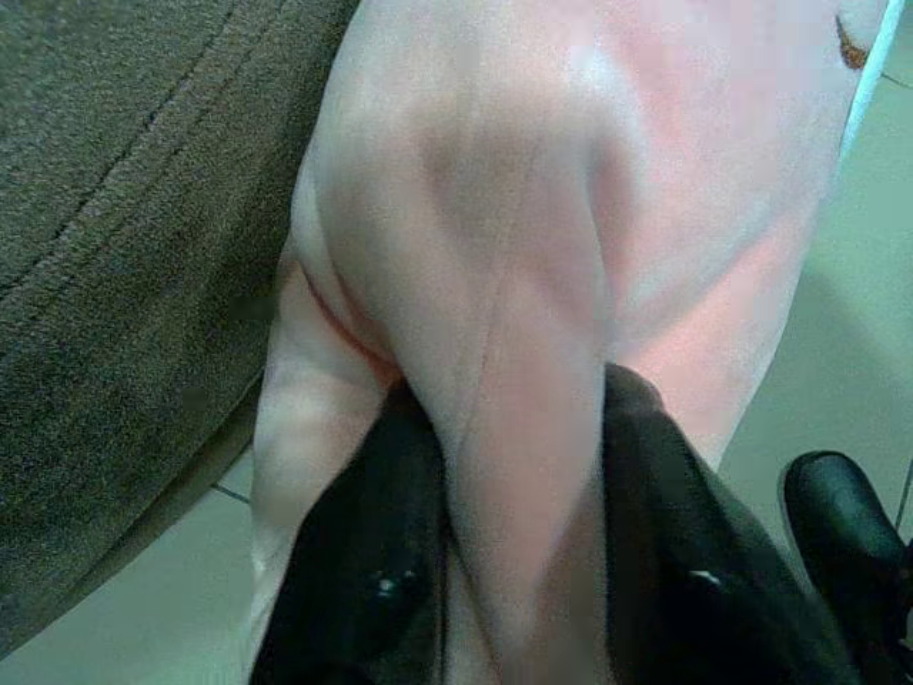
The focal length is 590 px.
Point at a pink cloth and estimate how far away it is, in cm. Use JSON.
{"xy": [549, 189], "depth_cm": 7.7}
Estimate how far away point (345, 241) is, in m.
0.09
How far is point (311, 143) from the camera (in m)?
0.10
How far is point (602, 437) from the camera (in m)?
0.07
